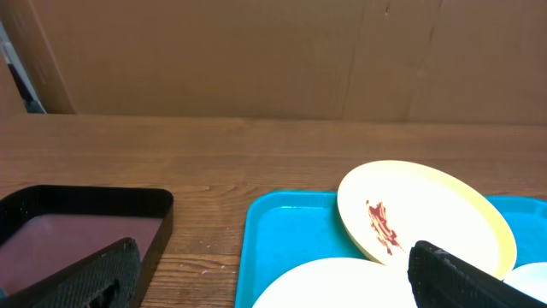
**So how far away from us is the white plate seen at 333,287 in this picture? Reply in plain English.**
I'd estimate 25.9cm.

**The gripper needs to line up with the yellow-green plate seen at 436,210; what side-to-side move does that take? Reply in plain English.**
Maybe 20.4cm right.

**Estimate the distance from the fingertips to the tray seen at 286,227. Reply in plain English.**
24.3cm.

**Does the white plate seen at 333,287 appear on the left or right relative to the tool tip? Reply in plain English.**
Right, I think.

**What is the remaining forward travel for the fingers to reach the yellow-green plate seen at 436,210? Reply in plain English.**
Something like 21.2cm.

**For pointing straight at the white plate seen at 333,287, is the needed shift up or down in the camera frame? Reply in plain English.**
Down.

